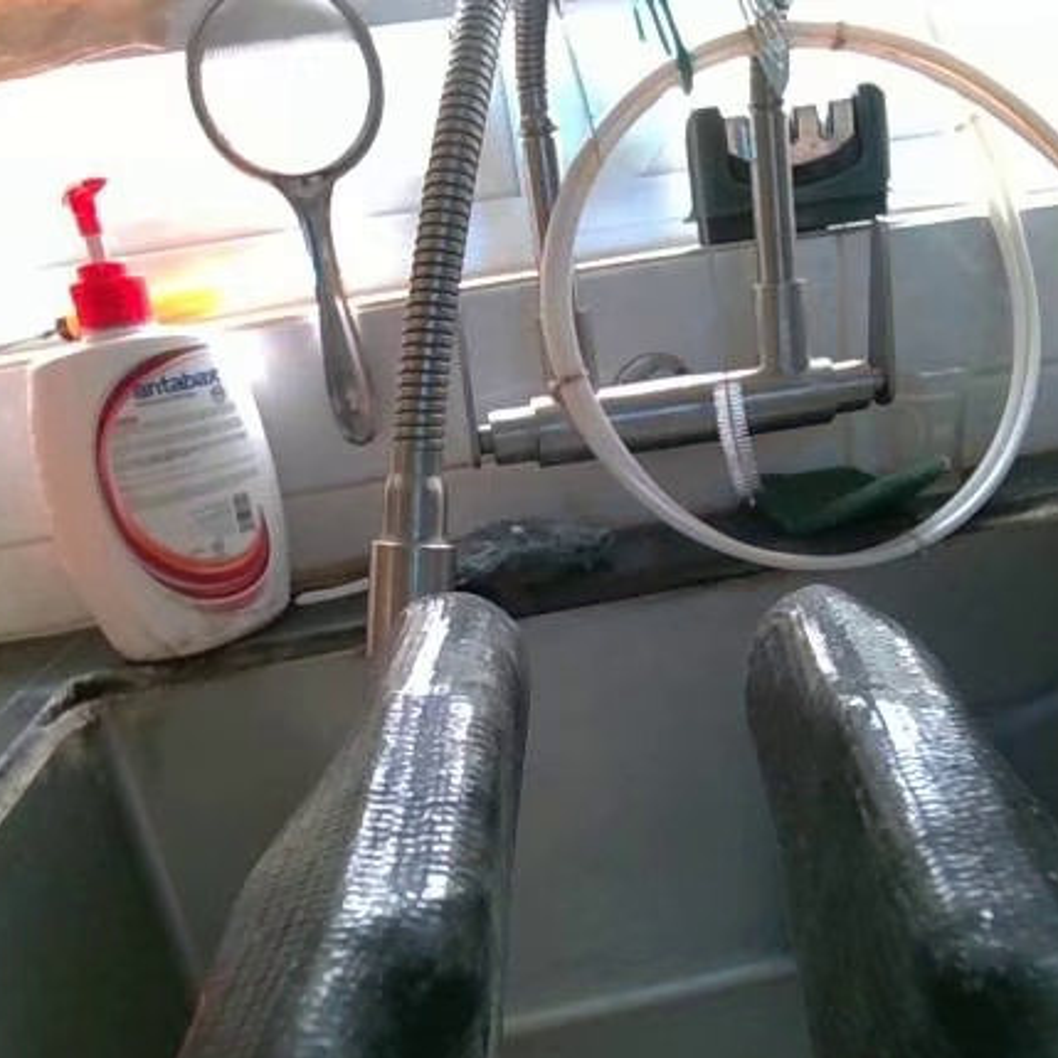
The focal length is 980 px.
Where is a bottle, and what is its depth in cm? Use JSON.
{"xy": [151, 450], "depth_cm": 39.6}
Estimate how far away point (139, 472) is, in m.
0.395
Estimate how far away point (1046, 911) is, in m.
0.058
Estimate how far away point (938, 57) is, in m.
0.387
